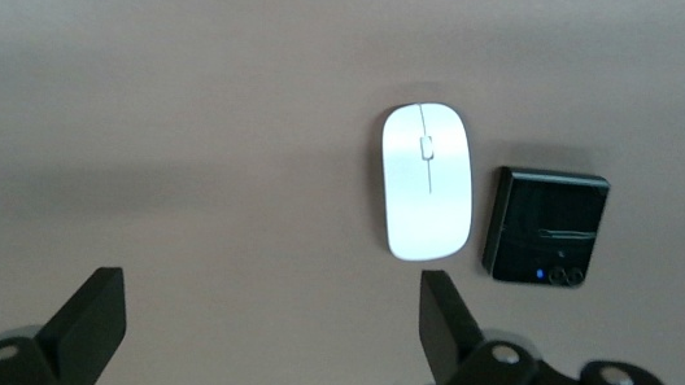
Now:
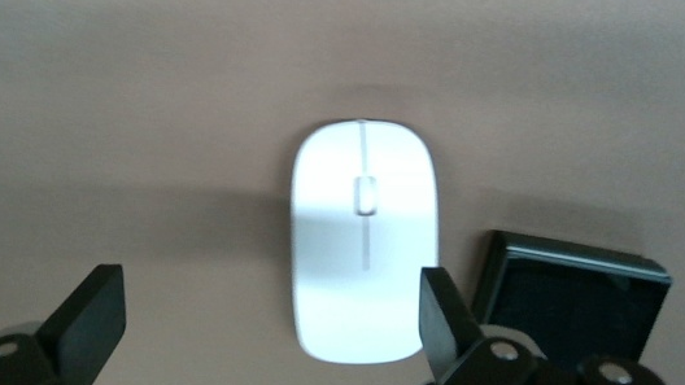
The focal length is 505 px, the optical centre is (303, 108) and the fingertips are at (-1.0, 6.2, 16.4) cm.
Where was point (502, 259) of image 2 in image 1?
[509, 182]
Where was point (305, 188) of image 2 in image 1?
[390, 147]
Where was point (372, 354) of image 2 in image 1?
[436, 248]
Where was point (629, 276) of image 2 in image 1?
[584, 185]
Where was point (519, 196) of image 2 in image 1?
[516, 143]
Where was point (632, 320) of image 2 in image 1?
[588, 213]
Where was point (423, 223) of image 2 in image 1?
[461, 163]
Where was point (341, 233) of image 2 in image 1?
[414, 171]
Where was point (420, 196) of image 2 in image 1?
[459, 147]
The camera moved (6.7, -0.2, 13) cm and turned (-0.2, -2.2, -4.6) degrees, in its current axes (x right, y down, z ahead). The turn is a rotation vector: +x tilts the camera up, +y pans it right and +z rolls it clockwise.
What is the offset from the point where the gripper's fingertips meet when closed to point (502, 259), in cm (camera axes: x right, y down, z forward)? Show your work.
Same point in image 1: (509, 182)
Lens distortion: small
Without the rotation = (509, 182) rotated by (0.2, 2.2, 4.6) degrees = (525, 199)
Parallax in y = 199 - 259 = -60 px
Pixels from centre = 199 - 108 = 91 px
Depth = (focal length * move down - pixels from centre * move ahead) / parallax = (505 * (-0.2) - 91 * 13) / (-60) = (-101 - 1183) / (-60) = -1284 / (-60) = 21.4 cm
Right of the camera: about 8.5 cm
Down from the camera: about 6.5 cm
Offset = (right, down, depth) - fingertips = (8.5, 6.5, 21.4) - (-1.0, 6.2, 16.4) = (9.5, 0.3, 5.0) cm
Is that point where the fingertips would close? no
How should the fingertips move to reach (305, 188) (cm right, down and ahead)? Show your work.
Same point in image 1: (390, 147)
Lens distortion: small
Without the rotation = (390, 147) rotated by (0.2, 2.2, 4.6) degrees = (407, 153)
Parallax in x = 407 - 305 = 102 px
Pixels from centre = 407 - 303 = 104 px
Depth = (focal length * move right - pixels from centre * move ahead) / parallax = (505 * 6.7 - 104 * 13) / 102 = (3383.5 - 1352) / 102 = 2031.5 / 102 = 19.9 cm
Right of the camera = (x - centre x) * depth / focal length = (305 - 303) * 19.9 / 505 = 0.1 cm
Down from the camera = (y - centre y) * depth / focal length = (188 - 108) * 19.9 / 505 = 3.2 cm
Offset = (right, down, depth) - fingertips = (0.1, 3.2, 19.9) - (-1.0, 6.2, 16.4) = (1.1, -3.0, 3.5) cm
Is that point where the fingertips would close? no
